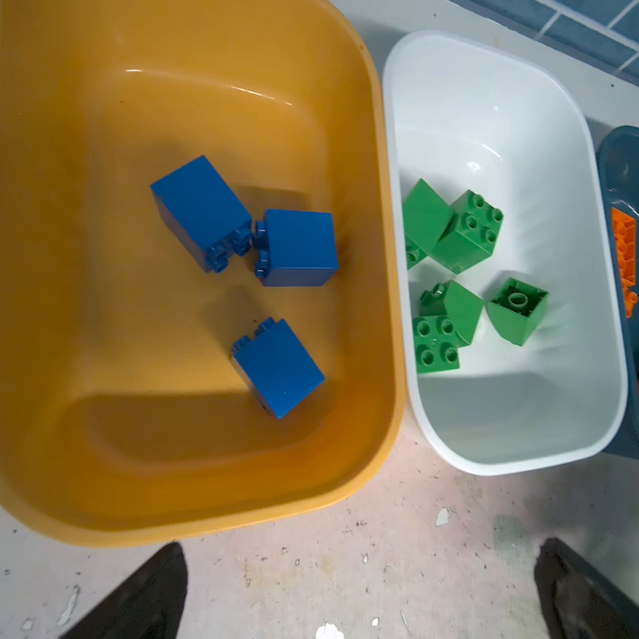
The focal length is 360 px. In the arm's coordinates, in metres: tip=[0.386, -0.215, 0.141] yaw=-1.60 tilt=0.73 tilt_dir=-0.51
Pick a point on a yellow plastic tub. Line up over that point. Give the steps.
Yellow plastic tub: pixel (27, 276)
Going straight down, the gripper lands at: (298, 501)
Error right in the picture ≈ -0.109 m
Error up in the picture ≈ 0.087 m
Picture right, in the arm's axes = (cos(yaw), sin(yaw)) = (cos(-1.60), sin(-1.60)) = (-0.029, -1.000)
Picture up, in the arm's axes = (-sin(yaw), cos(yaw)) = (1.000, -0.029)
Move = error right * picture right + error up * picture up = -0.109 * (-0.029, -1.000) + 0.087 * (1.000, -0.029) = (0.090, 0.106) m
New position = tip + move = (0.386, -0.215) + (0.090, 0.106) = (0.476, -0.109) m
Distance to move = sqrt(0.090^2 + 0.106^2) = 0.139 m
Already lined up (within 0.02 m)? 0.139 >= 0.02, so no
